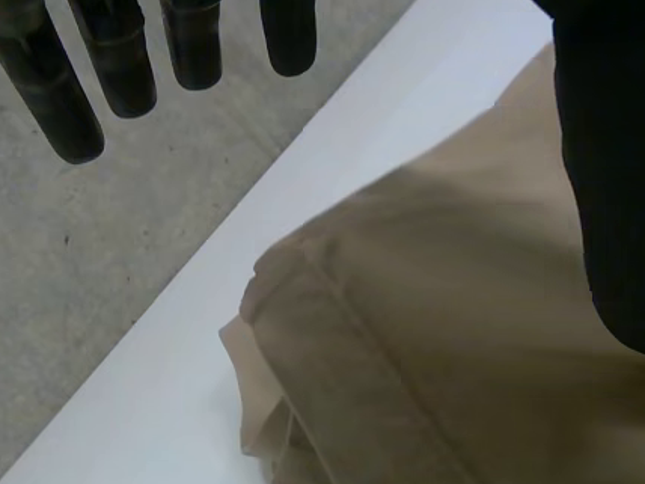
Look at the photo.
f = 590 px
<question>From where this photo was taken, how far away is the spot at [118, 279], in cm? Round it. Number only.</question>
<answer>56</answer>
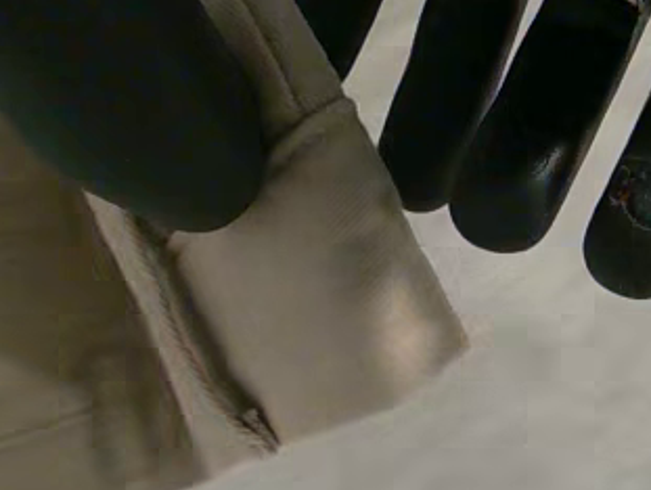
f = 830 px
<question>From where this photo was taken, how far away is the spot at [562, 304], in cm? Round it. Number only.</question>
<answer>61</answer>
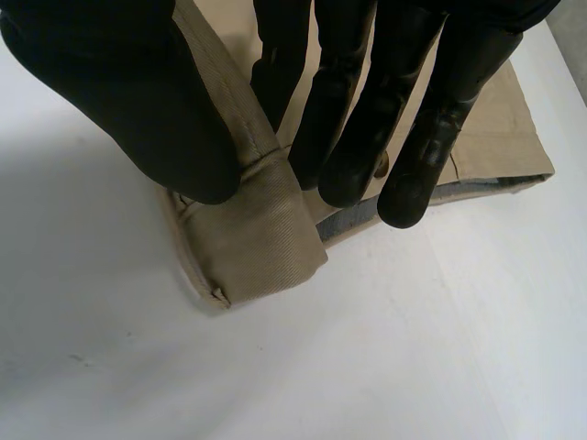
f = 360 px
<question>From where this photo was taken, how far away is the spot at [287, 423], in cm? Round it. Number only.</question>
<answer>16</answer>
